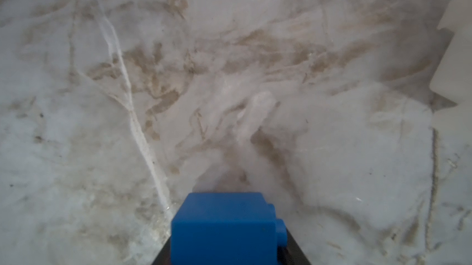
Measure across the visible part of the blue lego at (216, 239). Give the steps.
Real size ≈ 4.5 cm
Edge pixels: (171, 239), (286, 239)
Size in pixels = 286 - 171 = 115 px
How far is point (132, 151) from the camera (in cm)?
10.3
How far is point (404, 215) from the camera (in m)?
0.094
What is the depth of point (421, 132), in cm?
9.3
